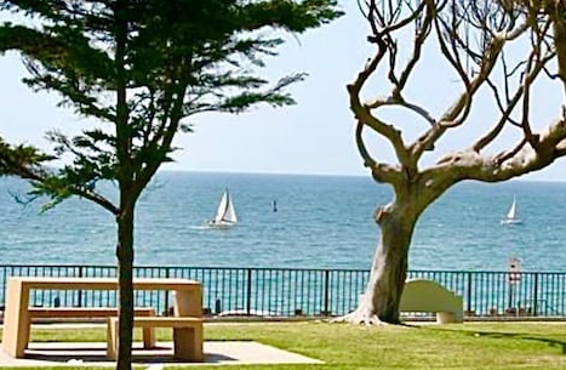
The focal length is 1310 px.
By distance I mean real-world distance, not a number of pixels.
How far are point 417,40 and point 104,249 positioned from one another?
46.2 meters

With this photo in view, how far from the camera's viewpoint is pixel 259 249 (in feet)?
235

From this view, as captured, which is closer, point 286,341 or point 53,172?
point 53,172

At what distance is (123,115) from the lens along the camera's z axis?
25.9 ft

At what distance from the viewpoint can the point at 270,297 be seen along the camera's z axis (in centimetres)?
4020

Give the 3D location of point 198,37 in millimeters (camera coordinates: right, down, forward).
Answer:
(-508, -885, 7872)

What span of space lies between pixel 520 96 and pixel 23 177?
11308 mm

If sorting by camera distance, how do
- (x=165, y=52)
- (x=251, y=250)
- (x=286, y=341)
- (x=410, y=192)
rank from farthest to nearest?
(x=251, y=250)
(x=410, y=192)
(x=286, y=341)
(x=165, y=52)

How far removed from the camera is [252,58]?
334 inches

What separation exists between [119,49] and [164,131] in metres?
0.62

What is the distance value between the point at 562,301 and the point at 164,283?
3265 cm

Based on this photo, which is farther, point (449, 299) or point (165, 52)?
point (449, 299)

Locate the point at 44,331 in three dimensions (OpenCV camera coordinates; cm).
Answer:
(-298, 183, 1633)

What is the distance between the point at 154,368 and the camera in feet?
41.6

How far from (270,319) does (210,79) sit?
12.2m

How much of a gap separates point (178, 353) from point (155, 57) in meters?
6.60

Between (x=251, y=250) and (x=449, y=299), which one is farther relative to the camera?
(x=251, y=250)

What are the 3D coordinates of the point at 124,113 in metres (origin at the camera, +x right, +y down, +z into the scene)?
(-0.96, -0.43, 7.91)

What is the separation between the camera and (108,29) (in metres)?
7.98

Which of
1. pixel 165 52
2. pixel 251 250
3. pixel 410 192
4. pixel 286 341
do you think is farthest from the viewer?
pixel 251 250

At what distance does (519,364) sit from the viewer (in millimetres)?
13954

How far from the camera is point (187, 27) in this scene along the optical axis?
7.80 meters

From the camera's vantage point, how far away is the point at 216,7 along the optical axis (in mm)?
7894
